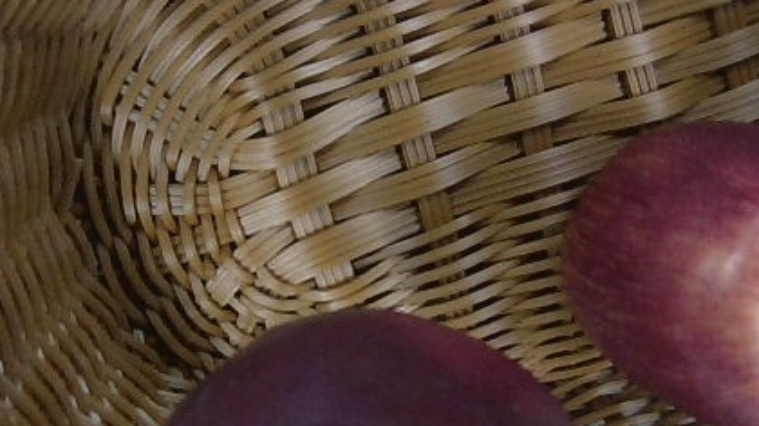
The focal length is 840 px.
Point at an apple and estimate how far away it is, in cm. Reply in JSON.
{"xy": [714, 259], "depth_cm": 18.6}
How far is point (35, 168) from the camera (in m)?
0.206
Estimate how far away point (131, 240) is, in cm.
23.2
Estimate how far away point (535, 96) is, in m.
0.234
